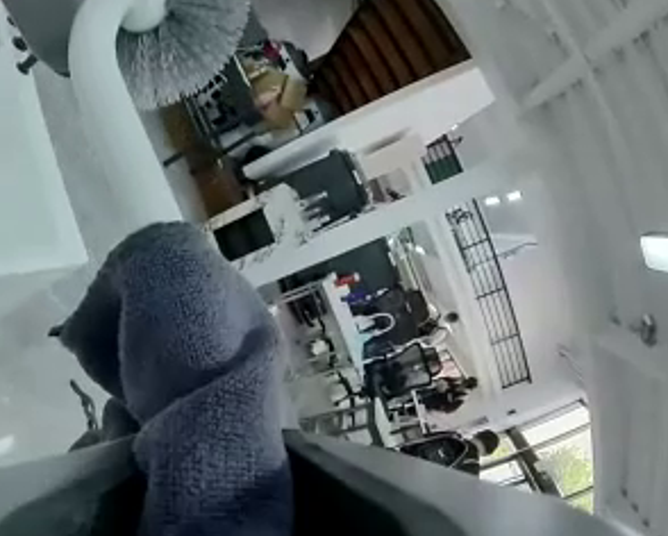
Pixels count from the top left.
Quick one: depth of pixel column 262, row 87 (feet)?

About 8.4 ft

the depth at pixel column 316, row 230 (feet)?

About 9.1 ft

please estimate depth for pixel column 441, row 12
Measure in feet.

About 9.3 ft

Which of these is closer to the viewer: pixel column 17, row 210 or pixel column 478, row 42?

Pixel column 17, row 210

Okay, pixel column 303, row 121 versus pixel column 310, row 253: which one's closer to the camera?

Pixel column 310, row 253

